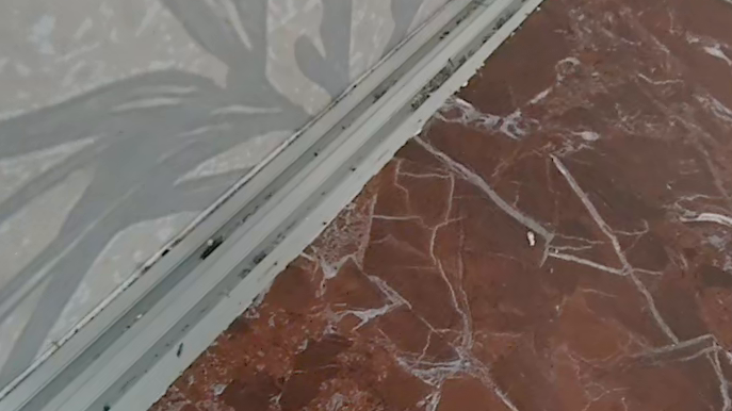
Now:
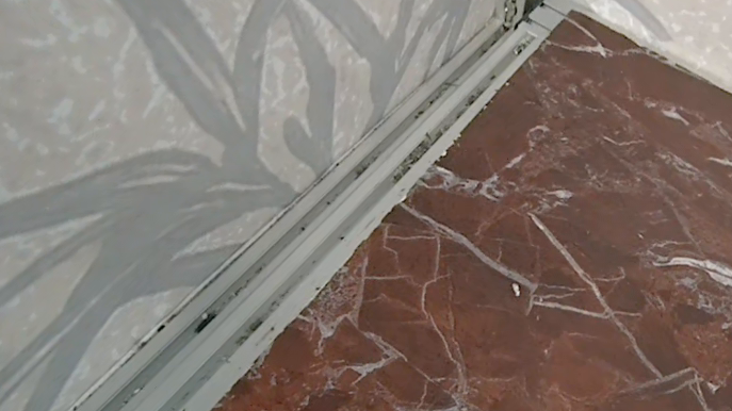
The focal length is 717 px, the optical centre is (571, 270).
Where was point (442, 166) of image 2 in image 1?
[462, 98]
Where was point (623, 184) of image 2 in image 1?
[655, 128]
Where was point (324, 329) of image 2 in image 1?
[327, 269]
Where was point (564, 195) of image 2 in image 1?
[590, 137]
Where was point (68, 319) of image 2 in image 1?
[64, 244]
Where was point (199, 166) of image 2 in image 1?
[201, 88]
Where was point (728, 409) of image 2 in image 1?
out of view
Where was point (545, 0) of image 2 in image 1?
out of view
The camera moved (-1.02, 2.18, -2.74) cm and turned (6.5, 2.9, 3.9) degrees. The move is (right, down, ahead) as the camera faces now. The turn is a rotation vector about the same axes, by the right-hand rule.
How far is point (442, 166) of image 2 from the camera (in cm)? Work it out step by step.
Match in image 1: (462, 98)
Lens distortion: small, but non-square pixels can throw off triangulation
Depth by eye ≈ 50.6 cm
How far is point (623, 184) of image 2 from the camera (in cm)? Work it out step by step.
Match in image 1: (655, 128)
Lens distortion: small, but non-square pixels can throw off triangulation
Depth by eye ≈ 54.0 cm
